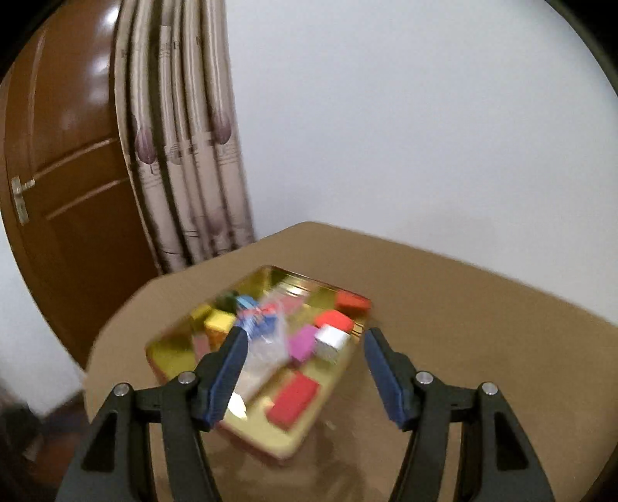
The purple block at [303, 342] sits 296 millimetres from the camera.
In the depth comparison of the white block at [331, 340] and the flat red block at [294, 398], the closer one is the flat red block.
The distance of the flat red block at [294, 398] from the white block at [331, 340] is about 85 millimetres.
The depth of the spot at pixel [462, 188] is 433 millimetres.
